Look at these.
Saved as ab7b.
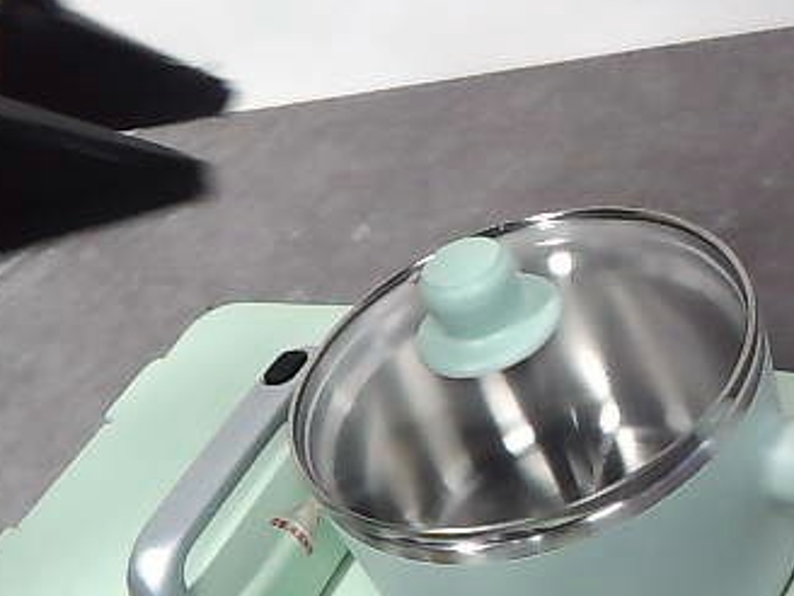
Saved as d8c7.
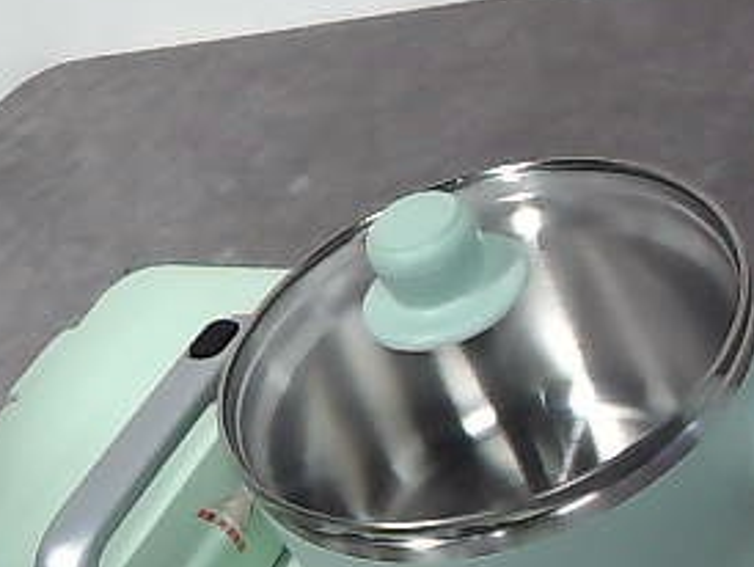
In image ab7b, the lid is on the right.
